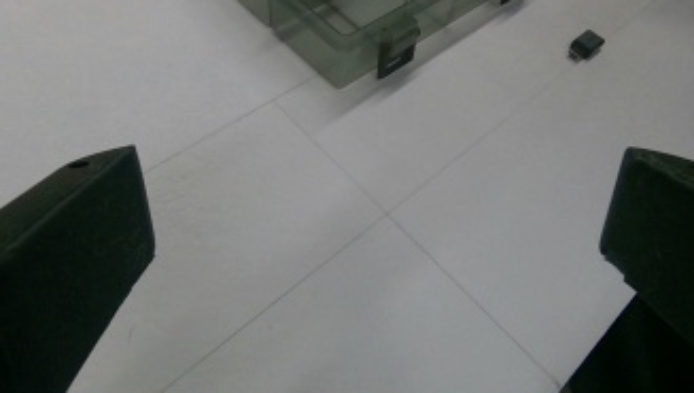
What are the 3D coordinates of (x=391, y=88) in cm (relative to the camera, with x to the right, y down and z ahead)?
(2.6, -6.4, 27.2)

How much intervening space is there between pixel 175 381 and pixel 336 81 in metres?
0.17

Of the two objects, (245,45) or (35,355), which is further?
(245,45)

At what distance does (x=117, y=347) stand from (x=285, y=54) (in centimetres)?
18.2

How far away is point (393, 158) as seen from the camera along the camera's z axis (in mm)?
246

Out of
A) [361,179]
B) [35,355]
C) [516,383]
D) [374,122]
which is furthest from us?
[374,122]

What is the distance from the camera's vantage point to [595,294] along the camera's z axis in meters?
0.22

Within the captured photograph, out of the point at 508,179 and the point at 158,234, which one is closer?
the point at 158,234

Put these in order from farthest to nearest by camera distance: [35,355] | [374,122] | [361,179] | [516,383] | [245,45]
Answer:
[245,45] > [374,122] > [361,179] > [516,383] > [35,355]

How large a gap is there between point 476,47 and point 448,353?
196 millimetres

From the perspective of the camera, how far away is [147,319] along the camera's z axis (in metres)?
0.19

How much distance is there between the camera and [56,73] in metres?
0.25

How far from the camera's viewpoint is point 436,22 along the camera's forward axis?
0.28 meters

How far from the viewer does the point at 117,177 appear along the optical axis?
0.08 metres

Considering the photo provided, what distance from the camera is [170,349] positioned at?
0.607 ft

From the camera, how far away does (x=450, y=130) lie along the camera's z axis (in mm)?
260

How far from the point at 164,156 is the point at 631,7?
13.42 inches

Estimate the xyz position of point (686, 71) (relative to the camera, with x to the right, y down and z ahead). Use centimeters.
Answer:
(22.8, -8.4, 30.9)

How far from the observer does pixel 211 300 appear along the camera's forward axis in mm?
197

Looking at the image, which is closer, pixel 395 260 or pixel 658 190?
pixel 658 190

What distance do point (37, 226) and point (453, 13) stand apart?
0.28m

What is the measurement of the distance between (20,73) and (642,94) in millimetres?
369

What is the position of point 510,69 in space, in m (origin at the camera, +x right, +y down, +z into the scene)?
(0.103, -0.080, 0.291)
